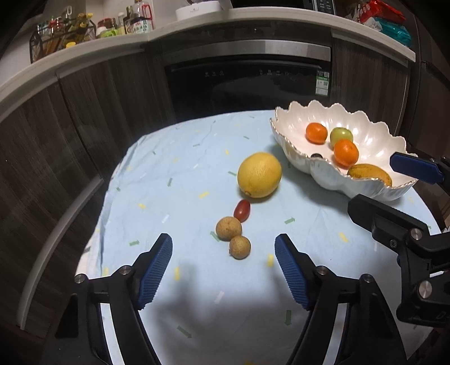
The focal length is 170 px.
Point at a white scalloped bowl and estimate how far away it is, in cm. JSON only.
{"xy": [292, 136], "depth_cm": 29.1}
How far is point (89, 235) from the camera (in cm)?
39.1
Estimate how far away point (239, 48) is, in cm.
40.4
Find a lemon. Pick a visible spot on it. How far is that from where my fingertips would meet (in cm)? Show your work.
Where the fingertips would meet: at (222, 235), depth ≈ 13.1 cm
Lemon: at (260, 171), depth ≈ 19.5 cm
Forward = object depth - fingertip depth = 19.5 - 13.1 = 6.4 cm
Right of the fingertips ≈ 4.3 cm
Down from the fingertips ≈ -5.7 cm
Total distance = √(forward² + right² + down²) = √(6.4² + 4.3² + (-5.7)²) = 9.6 cm
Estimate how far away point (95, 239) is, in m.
0.190
